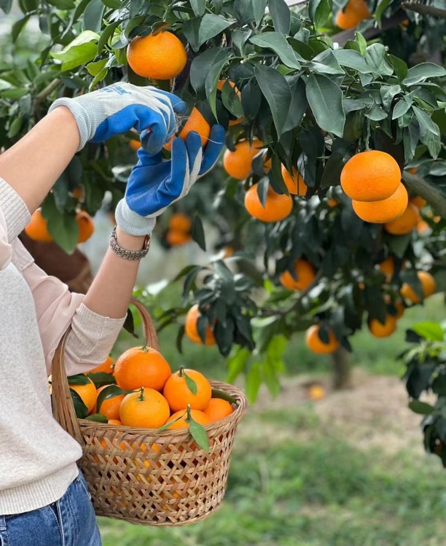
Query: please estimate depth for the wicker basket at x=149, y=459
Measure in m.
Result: 1.56 m
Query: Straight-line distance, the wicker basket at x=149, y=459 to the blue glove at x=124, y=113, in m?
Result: 0.48 m
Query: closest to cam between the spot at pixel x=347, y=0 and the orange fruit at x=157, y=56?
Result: The orange fruit at x=157, y=56
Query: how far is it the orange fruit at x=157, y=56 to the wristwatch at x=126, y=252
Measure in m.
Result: 0.31 m
